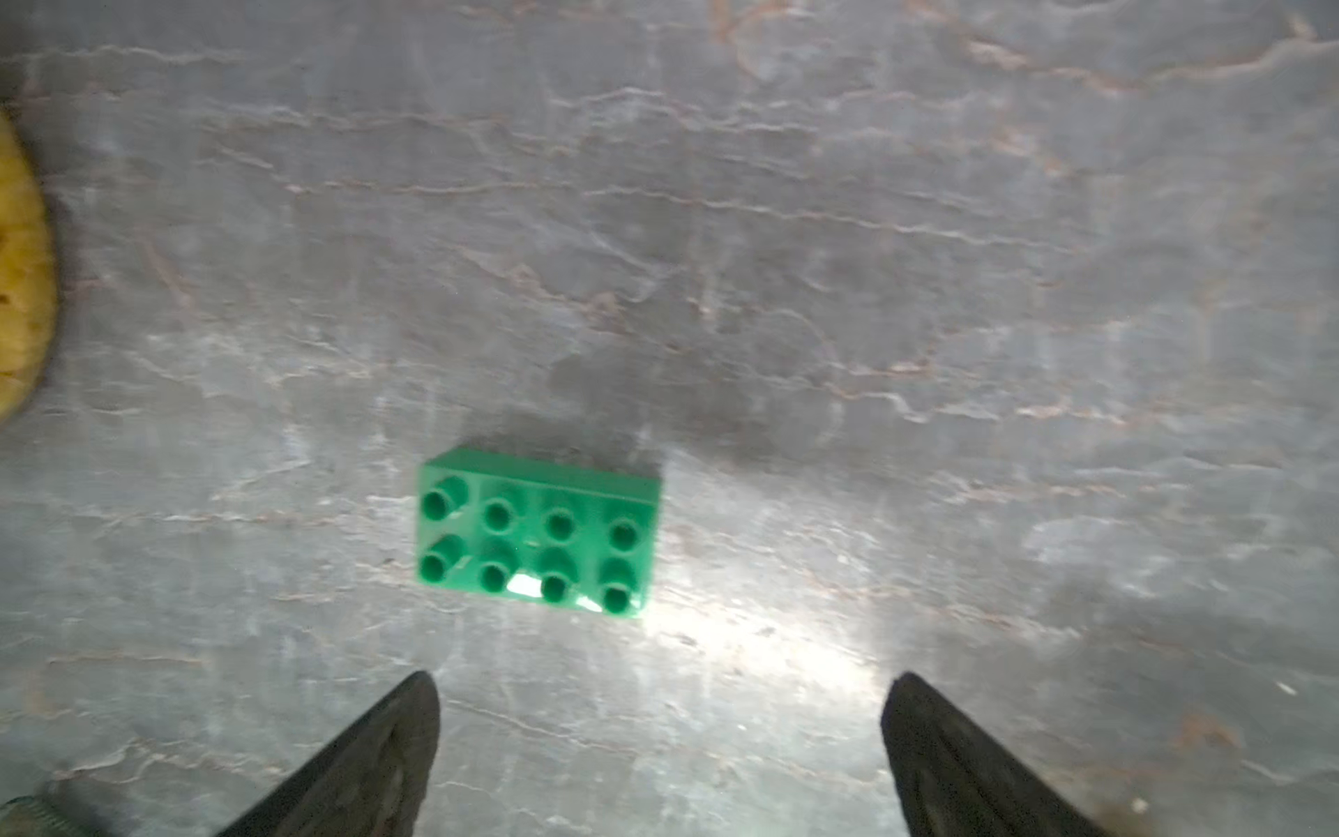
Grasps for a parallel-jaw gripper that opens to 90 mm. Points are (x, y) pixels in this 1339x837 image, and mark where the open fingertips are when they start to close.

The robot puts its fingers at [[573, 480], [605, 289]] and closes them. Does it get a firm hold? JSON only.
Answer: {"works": false, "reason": "finger_hits_object"}

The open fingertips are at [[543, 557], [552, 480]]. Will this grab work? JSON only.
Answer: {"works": false, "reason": "too_narrow"}

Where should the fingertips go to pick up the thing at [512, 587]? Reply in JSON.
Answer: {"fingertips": [[540, 607], [554, 423]]}

